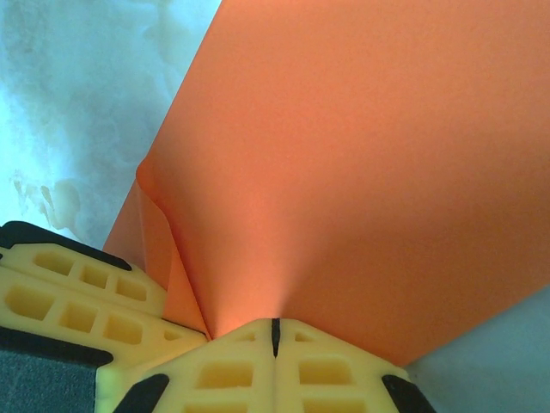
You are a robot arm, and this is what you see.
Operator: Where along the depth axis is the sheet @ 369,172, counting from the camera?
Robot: 3.0 inches.
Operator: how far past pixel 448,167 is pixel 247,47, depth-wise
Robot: 0.9 inches.
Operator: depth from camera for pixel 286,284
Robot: 3.6 inches.
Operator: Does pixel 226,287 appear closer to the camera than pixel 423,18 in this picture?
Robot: Nope.
